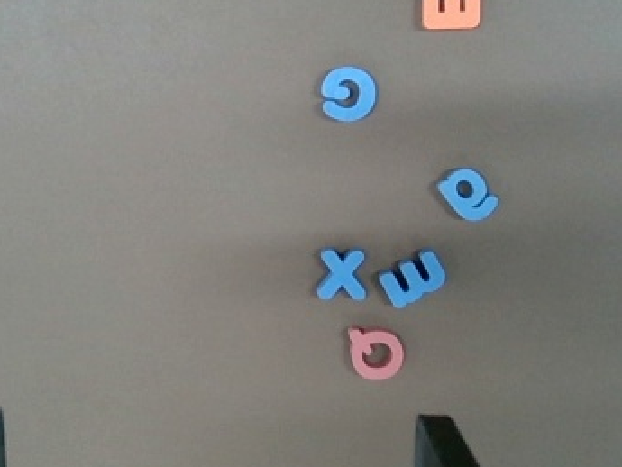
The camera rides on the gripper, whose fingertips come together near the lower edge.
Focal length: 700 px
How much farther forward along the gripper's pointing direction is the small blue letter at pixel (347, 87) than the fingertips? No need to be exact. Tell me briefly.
259 mm from the fingertips.
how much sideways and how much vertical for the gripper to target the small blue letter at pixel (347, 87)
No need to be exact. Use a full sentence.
65 mm to the right and 97 mm up should do it.
